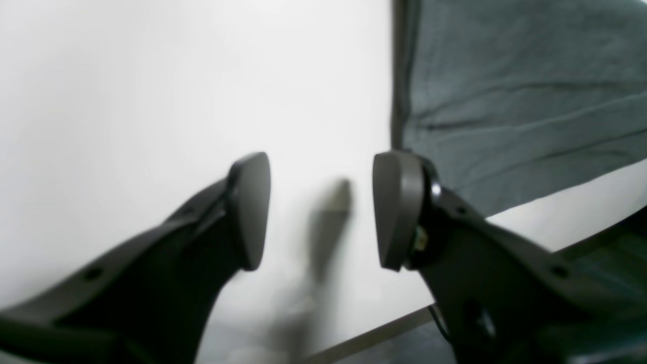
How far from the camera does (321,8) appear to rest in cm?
11.4

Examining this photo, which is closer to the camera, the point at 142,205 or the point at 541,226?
the point at 142,205

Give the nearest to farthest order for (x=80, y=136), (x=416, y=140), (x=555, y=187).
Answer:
(x=80, y=136), (x=416, y=140), (x=555, y=187)

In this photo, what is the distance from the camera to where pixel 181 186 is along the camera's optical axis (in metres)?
0.117

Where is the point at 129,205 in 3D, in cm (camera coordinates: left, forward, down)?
(7.7, 11.3, 0.9)

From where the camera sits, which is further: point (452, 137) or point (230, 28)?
point (452, 137)

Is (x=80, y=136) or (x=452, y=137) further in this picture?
(x=452, y=137)

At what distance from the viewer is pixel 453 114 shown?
15.4 cm

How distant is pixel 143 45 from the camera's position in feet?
0.324

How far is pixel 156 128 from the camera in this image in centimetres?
10.8

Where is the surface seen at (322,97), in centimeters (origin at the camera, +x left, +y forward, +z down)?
(0.0, 12.5, -3.7)

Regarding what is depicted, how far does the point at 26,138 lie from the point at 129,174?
3.1 centimetres

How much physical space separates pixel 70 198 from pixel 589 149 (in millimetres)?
326

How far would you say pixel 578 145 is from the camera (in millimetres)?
211

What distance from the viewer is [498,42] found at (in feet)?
0.486

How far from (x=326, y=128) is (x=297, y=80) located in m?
0.025

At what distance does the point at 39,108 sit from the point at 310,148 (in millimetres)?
97

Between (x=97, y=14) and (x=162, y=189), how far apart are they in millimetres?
62

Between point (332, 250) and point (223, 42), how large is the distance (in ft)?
0.359

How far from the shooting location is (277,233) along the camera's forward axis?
14.0 cm

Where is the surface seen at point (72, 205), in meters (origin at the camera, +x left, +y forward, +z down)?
(0.093, 0.106, 0.009)

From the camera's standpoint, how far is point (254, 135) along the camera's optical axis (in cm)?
12.1

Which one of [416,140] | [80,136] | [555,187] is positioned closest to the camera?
[80,136]
